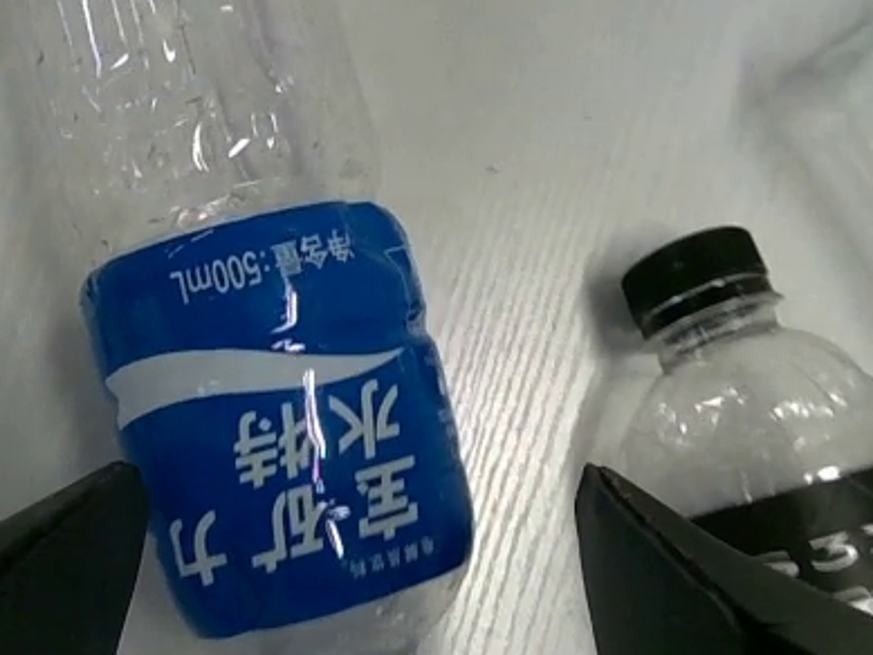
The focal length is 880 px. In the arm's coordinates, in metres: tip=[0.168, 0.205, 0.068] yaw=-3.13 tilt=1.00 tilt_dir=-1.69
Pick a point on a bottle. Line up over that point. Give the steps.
Bottle: pixel (252, 299)
Spot straight below the gripper: (358, 487)
Gap right in the image: about -0.019 m
Gap up in the image: about 0.030 m
Image right, in the arm's axes = (cos(yaw), sin(yaw)) = (cos(-3.13), sin(-3.13)) = (-1.000, -0.012)
Image up, in the arm's axes = (-sin(yaw), cos(yaw)) = (0.012, -1.000)
Move = gap right * image right + gap up * image up = -0.019 * (-1.000, -0.012) + 0.030 * (0.012, -1.000) = (0.019, -0.030) m
New position = tip + move = (0.168, 0.205) + (0.019, -0.030) = (0.187, 0.175) m
Length of the move = sqrt(0.019^2 + (-0.030)^2) = 0.036 m
Lined up before the move (within 0.02 m)? 0.036 >= 0.02, so no
